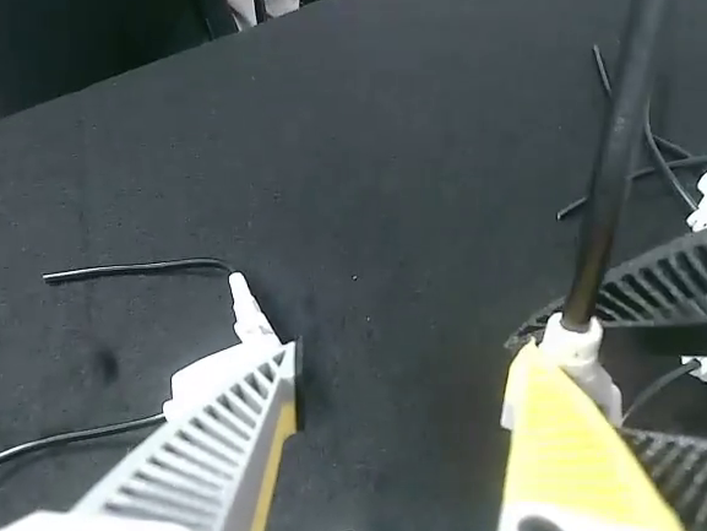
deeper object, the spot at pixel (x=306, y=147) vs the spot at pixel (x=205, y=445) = The spot at pixel (x=306, y=147)
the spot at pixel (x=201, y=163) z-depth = 36.0 centimeters
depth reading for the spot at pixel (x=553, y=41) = 38.8 centimeters
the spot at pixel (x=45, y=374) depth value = 27.9 centimeters
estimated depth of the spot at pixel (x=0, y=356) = 28.9 centimeters
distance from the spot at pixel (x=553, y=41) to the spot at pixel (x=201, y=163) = 25.3 centimeters
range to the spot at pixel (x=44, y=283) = 31.5 centimeters
